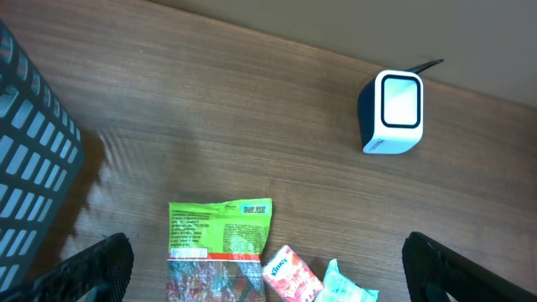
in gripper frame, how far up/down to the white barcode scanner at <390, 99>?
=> You'd move 4.3 cm down.
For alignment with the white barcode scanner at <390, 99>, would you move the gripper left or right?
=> The answer is right.
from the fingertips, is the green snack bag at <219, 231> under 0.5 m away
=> yes
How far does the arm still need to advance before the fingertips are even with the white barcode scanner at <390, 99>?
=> I'd say 35.2 cm.
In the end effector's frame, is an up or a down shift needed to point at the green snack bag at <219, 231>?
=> The gripper should go down.
